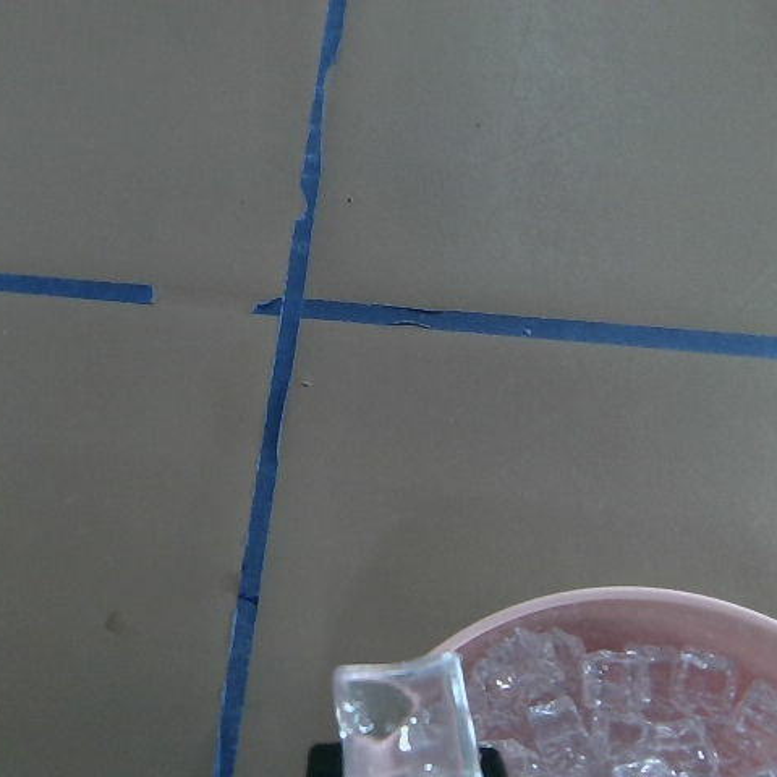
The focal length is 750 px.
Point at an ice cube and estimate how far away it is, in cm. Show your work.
Position in the image: (704, 675)
Opposite edges: (673, 678), (735, 688)
Apparent size = √((735 - 673)² + (688 - 678)²) = 63 px
True size ≈ 2.2 cm
Distance = focal length · true size / apparent size = 750 · 2.2 / 63 = 26.2 cm
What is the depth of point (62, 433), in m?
0.373
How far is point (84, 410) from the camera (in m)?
0.374
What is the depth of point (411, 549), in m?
0.340
